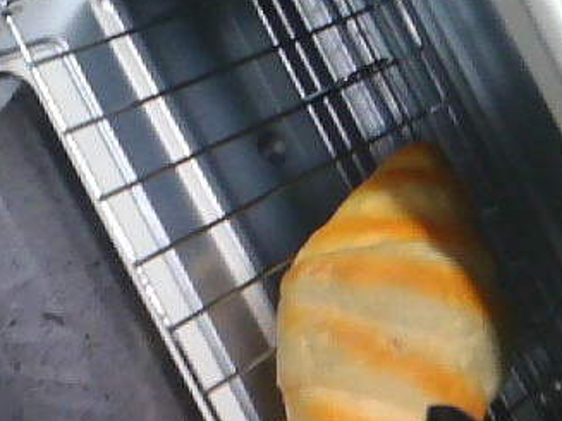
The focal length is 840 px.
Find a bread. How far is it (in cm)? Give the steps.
Position in the image: (389, 317)
Edge pixels: (282, 391), (504, 356)
Span in pixels = sqrt((504 - 282)**2 + (391 - 356)**2) = 225 px
Real span ~ 6.8 cm
Depth = focal length * real span / span in pixels = 840 * 6.8 / 225 = 25.4 cm
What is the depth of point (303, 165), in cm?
35.4
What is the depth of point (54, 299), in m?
0.321
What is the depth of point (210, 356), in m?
0.299
